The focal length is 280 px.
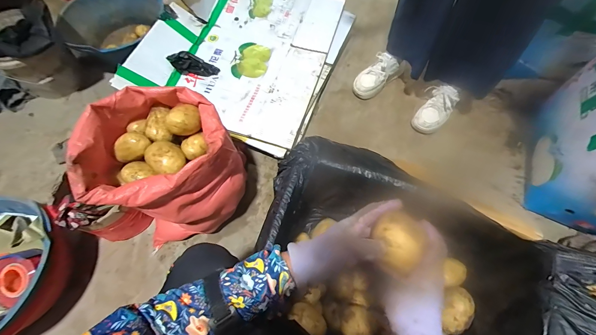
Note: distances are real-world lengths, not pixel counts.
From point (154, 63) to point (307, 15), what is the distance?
2.077 feet

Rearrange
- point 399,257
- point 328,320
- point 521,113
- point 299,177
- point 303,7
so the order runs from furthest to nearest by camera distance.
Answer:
point 303,7
point 521,113
point 328,320
point 299,177
point 399,257

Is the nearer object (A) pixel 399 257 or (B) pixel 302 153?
(A) pixel 399 257

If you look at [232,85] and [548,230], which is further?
[232,85]

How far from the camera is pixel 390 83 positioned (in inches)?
43.94

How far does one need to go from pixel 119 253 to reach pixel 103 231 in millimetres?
105

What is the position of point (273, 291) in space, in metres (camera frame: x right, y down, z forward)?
(-0.030, 0.152, 0.342)

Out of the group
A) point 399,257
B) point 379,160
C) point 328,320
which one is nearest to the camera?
point 399,257

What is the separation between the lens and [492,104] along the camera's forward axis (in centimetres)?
106.1

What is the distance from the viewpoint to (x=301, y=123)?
3.131ft

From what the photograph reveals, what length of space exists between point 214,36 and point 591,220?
1.351 meters

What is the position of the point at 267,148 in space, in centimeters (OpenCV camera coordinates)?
(-10.1, -6.2, 93.1)

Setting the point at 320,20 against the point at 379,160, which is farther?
the point at 320,20

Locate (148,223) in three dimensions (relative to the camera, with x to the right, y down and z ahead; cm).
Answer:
(-47.7, 18.0, 89.0)

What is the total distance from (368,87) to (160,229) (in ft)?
2.836

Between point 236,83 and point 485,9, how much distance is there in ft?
2.457

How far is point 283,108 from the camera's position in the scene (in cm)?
95.8

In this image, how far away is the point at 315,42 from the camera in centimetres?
110.2

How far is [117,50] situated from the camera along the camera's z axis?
3.732ft

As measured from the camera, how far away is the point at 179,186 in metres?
0.580

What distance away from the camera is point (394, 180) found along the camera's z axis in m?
0.547

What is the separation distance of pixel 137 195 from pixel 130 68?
0.685 m

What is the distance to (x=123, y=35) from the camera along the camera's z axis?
50.75 inches
